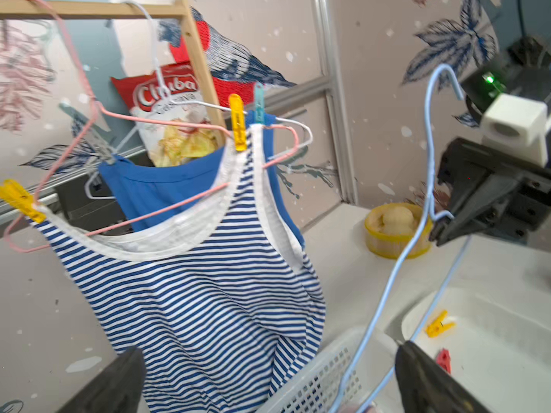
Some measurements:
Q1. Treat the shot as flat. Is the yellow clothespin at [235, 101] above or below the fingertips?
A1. Above.

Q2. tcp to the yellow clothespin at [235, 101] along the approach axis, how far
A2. 22.7 cm.

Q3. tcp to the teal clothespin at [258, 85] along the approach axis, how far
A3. 32.5 cm.

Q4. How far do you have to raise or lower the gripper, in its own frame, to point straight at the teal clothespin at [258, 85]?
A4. Up: 6.9 cm.

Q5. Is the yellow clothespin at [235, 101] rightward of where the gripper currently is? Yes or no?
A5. No.

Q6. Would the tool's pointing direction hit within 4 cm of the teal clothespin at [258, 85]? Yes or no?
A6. No.

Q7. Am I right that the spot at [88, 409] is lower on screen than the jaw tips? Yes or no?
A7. Yes.

